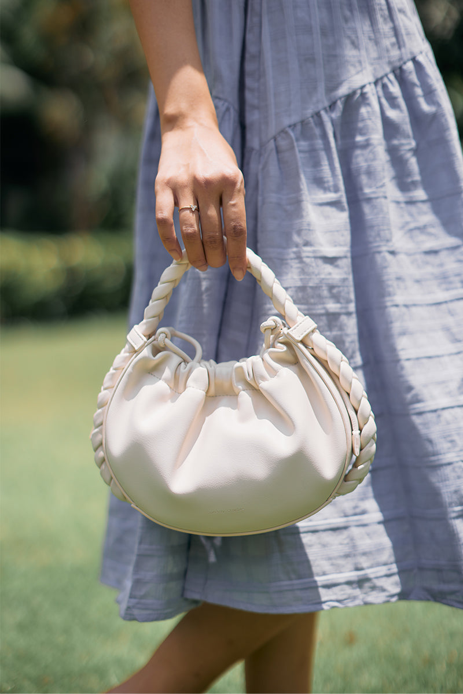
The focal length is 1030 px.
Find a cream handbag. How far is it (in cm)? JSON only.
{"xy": [231, 422], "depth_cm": 109.6}
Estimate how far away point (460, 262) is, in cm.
124.8
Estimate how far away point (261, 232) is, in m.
1.211
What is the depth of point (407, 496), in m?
1.236
